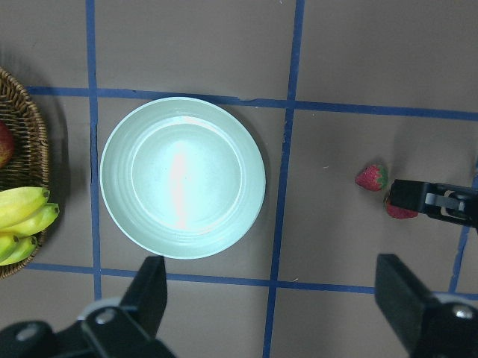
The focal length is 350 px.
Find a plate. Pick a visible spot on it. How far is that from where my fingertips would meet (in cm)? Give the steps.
Where the fingertips would meet: pixel (270, 262), depth: about 15.9 cm
Plate: pixel (183, 174), depth: about 43.5 cm
Forward = object depth - fingertip depth = 43.5 - 15.9 = 27.6 cm
Right of the fingertips: about -8.8 cm
Down from the fingertips: about -4.2 cm
Distance = sqrt(forward^2 + right^2 + down^2) = sqrt(27.6^2 + (-8.8)^2 + (-4.2)^2) = 29.3 cm
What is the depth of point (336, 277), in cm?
46.7
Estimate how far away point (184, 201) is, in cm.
44.2
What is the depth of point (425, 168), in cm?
43.2
